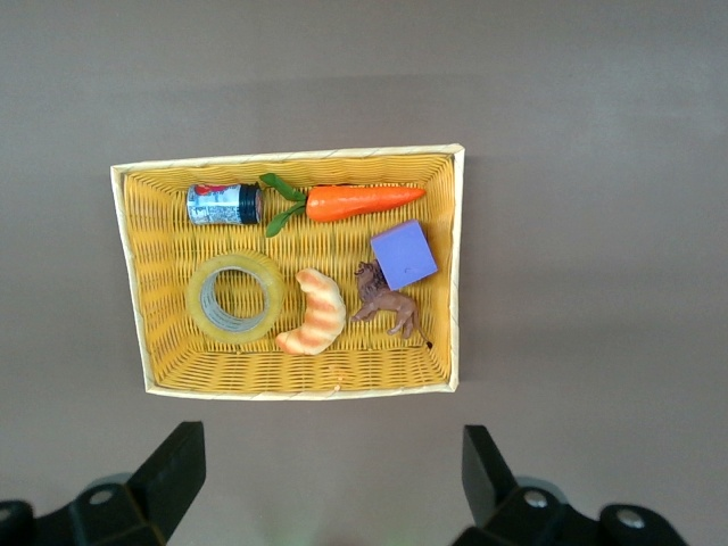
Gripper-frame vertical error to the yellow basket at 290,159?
14.8 centimeters up.
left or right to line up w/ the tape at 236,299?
Left.
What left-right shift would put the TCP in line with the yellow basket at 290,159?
6.9 centimeters left.
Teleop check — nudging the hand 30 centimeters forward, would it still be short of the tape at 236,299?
Yes.
